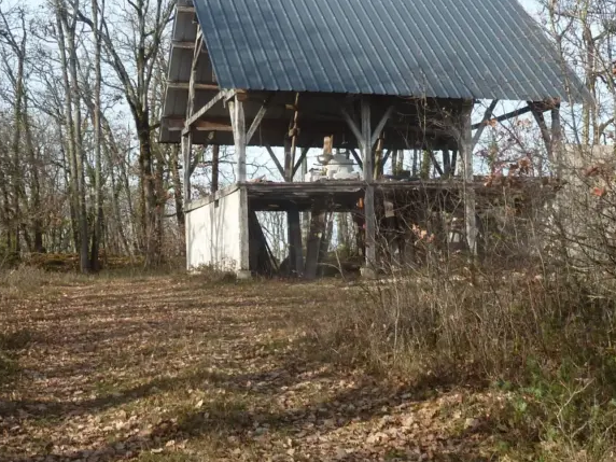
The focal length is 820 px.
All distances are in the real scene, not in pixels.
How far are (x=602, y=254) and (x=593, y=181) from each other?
817 millimetres

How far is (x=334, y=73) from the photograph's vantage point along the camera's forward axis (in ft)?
55.5

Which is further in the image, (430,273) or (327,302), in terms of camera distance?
(327,302)

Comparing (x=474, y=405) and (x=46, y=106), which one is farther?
(x=46, y=106)

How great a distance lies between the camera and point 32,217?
1021 inches

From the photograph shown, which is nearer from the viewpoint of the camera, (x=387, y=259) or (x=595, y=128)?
(x=595, y=128)

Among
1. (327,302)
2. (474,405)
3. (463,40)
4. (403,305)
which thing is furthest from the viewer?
(463,40)

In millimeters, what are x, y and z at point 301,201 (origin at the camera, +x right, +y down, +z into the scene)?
(-169, -725, 20380)

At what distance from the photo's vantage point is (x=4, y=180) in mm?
10037

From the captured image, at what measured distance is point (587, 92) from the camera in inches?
311

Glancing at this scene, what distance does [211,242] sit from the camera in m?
19.8

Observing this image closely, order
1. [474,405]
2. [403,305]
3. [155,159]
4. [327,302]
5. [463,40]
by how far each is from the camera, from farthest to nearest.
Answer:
[155,159] → [463,40] → [327,302] → [403,305] → [474,405]

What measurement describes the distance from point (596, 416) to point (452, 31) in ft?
47.6

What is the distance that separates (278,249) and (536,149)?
840 inches

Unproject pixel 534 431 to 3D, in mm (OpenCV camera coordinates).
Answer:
(1760, 1553, 6328)

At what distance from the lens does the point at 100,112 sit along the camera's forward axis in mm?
29215

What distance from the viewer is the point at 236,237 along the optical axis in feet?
58.2

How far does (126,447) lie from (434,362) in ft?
10.2

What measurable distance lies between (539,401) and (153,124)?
973 inches

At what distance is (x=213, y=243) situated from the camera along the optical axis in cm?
1959

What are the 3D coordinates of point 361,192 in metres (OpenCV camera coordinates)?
(1.20, -0.87, 18.30)

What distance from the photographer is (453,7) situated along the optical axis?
2052cm

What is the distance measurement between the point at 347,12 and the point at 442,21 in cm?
231
